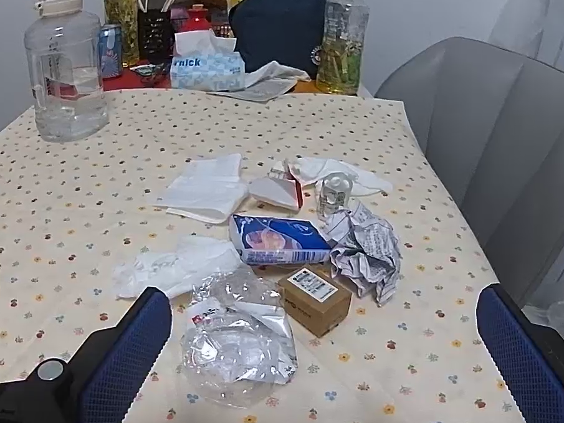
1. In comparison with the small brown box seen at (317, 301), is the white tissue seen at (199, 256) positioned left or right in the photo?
left
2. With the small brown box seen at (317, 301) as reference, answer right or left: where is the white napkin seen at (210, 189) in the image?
left
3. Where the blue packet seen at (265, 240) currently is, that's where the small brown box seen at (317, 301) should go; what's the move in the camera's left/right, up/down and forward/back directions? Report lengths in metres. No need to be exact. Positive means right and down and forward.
[-0.04, -0.04, +0.04]
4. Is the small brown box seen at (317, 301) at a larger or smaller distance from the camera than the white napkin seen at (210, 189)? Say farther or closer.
closer
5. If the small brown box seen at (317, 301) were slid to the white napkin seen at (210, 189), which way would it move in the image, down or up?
up
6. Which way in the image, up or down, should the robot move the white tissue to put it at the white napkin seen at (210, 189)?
up
